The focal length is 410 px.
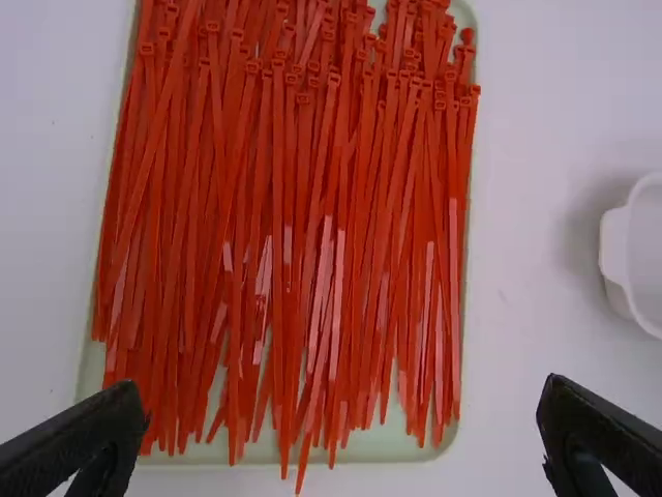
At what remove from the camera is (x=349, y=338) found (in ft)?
0.963

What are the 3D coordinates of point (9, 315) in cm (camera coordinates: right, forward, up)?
(-20.3, 24.6, -3.9)

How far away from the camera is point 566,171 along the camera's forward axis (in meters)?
0.362

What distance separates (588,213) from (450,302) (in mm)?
166

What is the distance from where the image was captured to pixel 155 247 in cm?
26.1

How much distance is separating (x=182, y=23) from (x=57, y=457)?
0.949ft

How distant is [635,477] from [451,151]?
0.919 ft

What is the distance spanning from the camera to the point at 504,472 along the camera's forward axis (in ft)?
1.058

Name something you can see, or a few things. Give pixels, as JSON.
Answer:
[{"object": "red ties", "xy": [299, 237]}]

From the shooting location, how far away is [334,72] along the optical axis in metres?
0.296

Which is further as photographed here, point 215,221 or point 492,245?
point 492,245

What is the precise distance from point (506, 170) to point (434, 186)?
0.255ft

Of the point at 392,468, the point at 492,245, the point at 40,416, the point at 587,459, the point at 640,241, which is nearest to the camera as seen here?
the point at 587,459

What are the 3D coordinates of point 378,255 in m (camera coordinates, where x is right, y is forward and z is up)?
(0.028, 0.300, -0.002)

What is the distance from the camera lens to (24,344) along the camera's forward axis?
24.6 centimetres

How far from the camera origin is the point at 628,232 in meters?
0.319

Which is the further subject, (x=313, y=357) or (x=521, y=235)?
(x=521, y=235)

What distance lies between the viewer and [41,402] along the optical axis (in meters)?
0.246
